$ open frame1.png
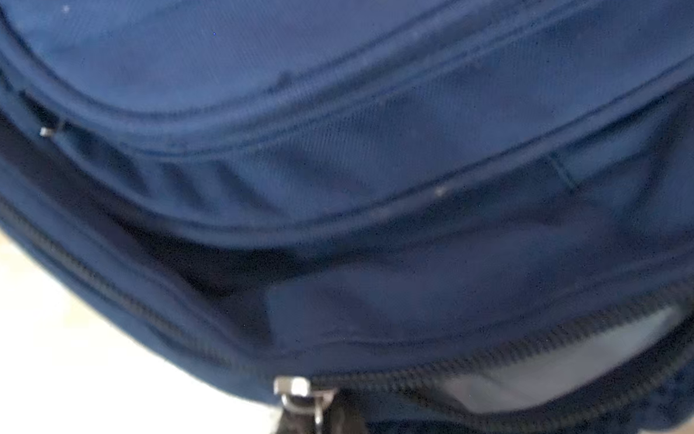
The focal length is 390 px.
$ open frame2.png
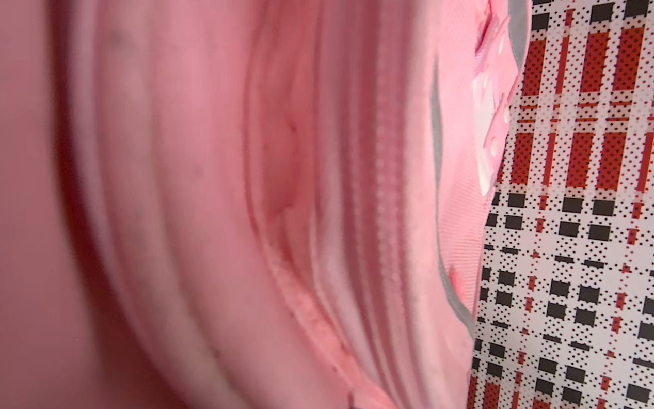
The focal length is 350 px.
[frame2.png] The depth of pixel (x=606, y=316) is 17.8 inches.
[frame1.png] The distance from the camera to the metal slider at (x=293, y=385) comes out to 3.4 inches.
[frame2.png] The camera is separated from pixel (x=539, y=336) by 19.6 inches.
